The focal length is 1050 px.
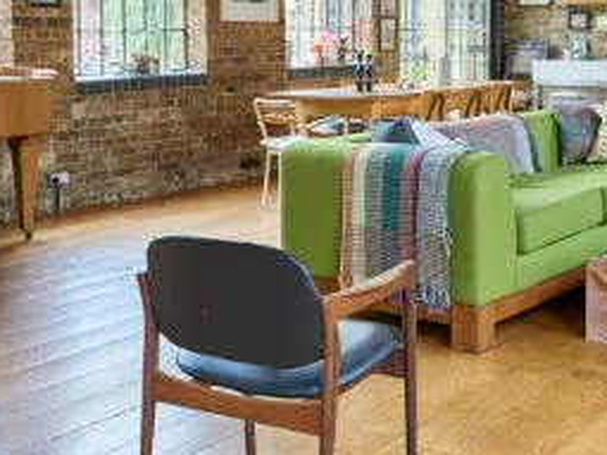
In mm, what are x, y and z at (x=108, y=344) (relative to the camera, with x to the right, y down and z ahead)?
(-806, 476, 4608)

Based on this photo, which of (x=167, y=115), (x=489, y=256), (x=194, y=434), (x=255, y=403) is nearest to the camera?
(x=255, y=403)

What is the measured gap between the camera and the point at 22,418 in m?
3.79

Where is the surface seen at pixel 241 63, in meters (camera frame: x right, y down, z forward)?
(-0.52, -1.39, 8.90)

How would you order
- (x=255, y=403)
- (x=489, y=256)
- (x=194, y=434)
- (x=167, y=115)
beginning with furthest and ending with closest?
(x=167, y=115) > (x=489, y=256) > (x=194, y=434) > (x=255, y=403)

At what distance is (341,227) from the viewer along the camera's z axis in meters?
4.70

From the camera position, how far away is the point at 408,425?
9.56 ft

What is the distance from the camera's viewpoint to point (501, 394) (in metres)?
3.87

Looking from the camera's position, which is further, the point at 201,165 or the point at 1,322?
the point at 201,165

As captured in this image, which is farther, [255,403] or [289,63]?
[289,63]

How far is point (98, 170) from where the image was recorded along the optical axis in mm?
7931

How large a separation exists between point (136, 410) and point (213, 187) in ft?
16.5

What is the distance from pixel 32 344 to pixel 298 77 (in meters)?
5.46

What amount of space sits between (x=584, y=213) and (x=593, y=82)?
21.5ft

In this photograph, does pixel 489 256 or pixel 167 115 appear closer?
pixel 489 256

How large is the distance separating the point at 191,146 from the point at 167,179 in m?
0.35

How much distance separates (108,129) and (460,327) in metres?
4.28

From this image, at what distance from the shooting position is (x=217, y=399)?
8.87ft

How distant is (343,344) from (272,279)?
0.45m

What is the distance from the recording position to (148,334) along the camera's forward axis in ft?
9.30

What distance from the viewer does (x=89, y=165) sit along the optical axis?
7862 mm

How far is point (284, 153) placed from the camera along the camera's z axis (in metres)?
4.91
